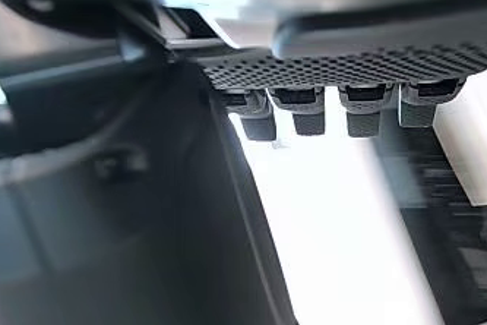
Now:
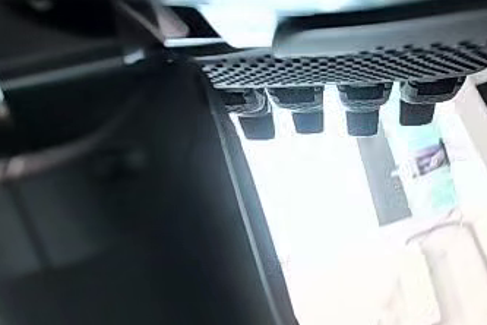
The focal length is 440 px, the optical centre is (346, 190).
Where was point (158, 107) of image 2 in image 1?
on the gripper
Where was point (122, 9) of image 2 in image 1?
on the gripper
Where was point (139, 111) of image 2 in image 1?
on the gripper
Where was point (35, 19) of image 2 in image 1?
on the gripper
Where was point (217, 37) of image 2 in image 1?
on the gripper
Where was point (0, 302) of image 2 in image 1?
on the gripper
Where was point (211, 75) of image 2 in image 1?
on the gripper
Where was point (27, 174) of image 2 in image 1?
on the gripper
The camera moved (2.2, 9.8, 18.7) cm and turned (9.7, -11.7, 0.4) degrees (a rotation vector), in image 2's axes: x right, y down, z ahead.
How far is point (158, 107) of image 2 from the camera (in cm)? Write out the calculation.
In image 1: it moves with the camera, so can't triangulate
Depth: about 4.8 cm
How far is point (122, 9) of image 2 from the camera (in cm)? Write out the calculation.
In image 1: it moves with the camera, so can't triangulate
Depth: about 4.8 cm
